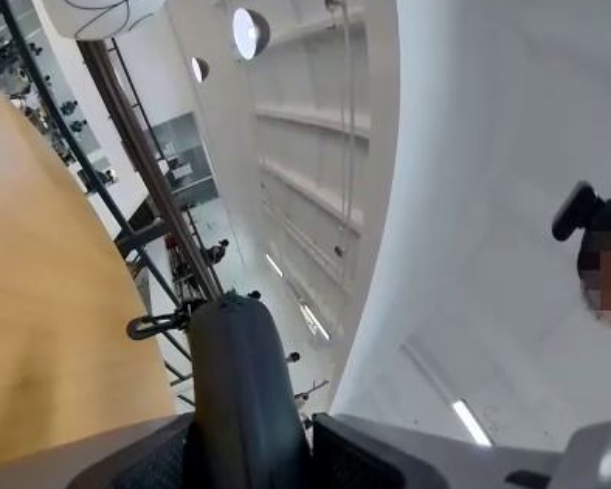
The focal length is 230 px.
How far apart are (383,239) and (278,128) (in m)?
4.314

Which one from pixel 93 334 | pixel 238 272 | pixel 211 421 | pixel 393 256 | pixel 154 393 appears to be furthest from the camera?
pixel 238 272

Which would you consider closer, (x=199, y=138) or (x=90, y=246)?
(x=90, y=246)

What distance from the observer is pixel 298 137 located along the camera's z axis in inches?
183.35

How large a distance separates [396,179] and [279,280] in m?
5.501

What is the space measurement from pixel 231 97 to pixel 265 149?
148.3 centimetres

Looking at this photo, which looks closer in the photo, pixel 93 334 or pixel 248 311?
pixel 248 311

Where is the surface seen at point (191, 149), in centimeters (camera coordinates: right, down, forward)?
(-268.5, -248.7, 542.0)

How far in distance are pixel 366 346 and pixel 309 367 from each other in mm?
3041

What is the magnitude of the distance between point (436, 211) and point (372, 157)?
32.39 inches

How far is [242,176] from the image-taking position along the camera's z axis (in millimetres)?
6258

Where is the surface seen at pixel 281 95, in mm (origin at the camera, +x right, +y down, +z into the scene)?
(-355, -2999, 4561)

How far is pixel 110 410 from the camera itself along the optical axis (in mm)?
243

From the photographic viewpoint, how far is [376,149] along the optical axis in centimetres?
146.7

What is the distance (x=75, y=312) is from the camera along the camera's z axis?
287mm

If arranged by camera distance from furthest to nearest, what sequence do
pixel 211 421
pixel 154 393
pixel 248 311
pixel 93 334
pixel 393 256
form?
pixel 393 256
pixel 154 393
pixel 93 334
pixel 248 311
pixel 211 421

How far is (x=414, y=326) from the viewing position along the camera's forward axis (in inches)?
135.68

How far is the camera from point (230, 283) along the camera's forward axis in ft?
20.126

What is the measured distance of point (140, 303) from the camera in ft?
2.098

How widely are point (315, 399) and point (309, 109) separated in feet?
20.321

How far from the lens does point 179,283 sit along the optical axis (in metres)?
4.479

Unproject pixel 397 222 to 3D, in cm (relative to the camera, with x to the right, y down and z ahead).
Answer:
(65.8, -16.7, 173.0)

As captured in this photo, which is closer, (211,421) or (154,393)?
(211,421)
